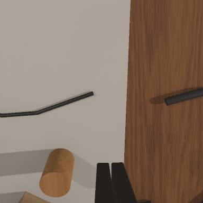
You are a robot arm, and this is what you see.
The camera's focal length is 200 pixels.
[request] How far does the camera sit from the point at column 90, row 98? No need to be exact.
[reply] Relative to the camera, the point at column 90, row 98 sits at a depth of 7 inches.
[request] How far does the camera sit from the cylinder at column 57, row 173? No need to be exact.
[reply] Relative to the camera, the cylinder at column 57, row 173 sits at a depth of 6 inches.
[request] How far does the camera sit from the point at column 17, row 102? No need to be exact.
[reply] Relative to the camera, the point at column 17, row 102 sits at a depth of 7 inches.
